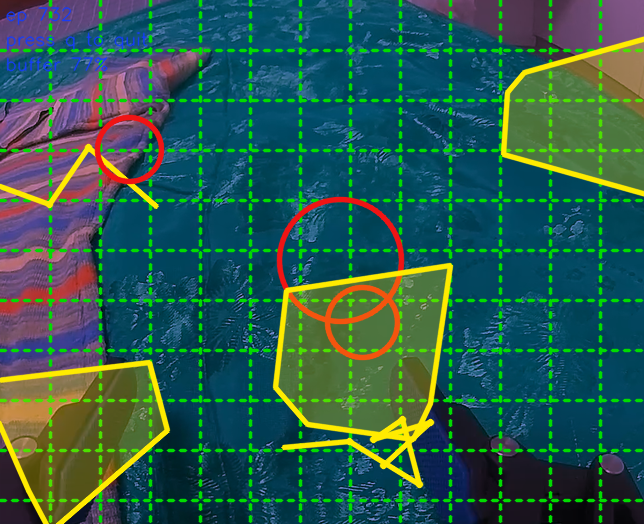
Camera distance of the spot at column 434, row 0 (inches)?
53.1 inches
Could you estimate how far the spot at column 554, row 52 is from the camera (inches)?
75.7 inches
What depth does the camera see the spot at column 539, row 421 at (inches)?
4.4 inches
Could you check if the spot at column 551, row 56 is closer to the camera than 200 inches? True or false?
true
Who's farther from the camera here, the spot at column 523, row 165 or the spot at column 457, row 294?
the spot at column 523, row 165
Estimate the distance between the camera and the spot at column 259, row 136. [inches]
9.9 inches
